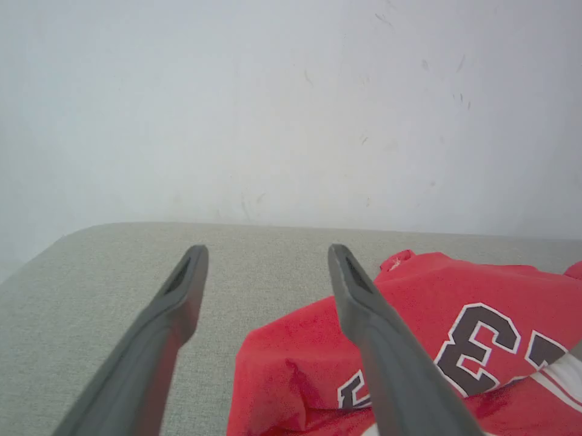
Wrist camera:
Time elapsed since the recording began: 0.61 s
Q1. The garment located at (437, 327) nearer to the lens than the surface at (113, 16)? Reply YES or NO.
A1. YES

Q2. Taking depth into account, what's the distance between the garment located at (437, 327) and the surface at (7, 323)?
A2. 42.1 centimetres

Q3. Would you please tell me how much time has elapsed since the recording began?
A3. The time elapsed since the recording began is 0.61 s.

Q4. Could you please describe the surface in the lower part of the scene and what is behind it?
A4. It is a plain, flat greyish surface with a pale, slightly marked wall behind it.

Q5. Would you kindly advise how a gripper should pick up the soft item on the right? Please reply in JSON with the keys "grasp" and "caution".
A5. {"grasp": "Pinch a raised fold of the fabric between both fingers and lift slowly", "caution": "Avoid dragging or pulling hard, as the cloth may snag or stretch"}

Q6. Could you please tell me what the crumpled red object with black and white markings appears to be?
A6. It appears to be a piece of red fabric, possibly a sports jersey or another garment.

